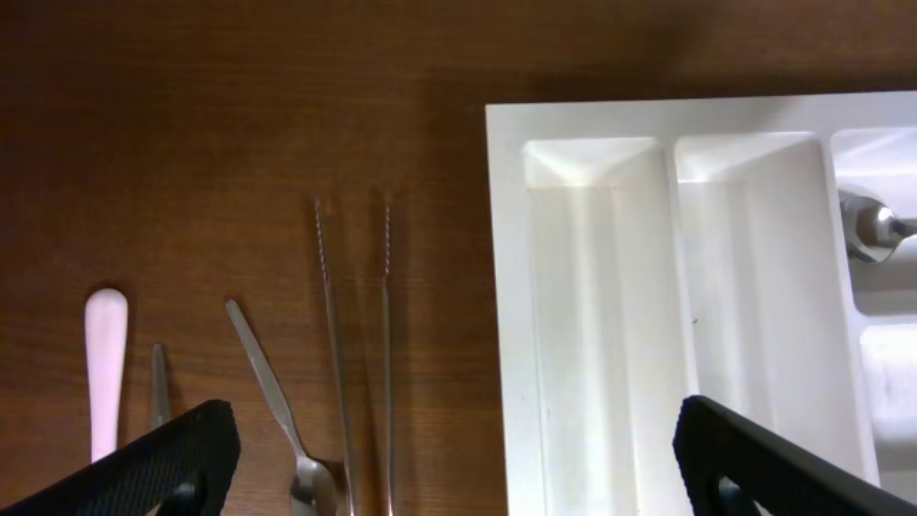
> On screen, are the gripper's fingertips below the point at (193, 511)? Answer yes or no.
No.
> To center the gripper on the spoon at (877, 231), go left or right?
right
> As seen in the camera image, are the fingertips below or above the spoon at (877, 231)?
Below.
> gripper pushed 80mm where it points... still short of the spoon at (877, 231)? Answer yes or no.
Yes.
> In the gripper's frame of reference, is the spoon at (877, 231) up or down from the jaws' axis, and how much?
Down 29mm.
